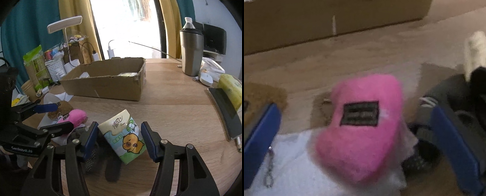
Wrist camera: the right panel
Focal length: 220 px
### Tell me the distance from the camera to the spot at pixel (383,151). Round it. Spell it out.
twelve centimetres

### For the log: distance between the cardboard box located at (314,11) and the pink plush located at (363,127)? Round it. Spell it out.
eleven centimetres

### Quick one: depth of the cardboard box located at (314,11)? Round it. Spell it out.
seventeen centimetres

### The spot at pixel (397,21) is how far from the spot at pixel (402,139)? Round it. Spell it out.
fourteen centimetres

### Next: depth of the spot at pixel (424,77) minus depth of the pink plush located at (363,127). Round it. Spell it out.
seven centimetres

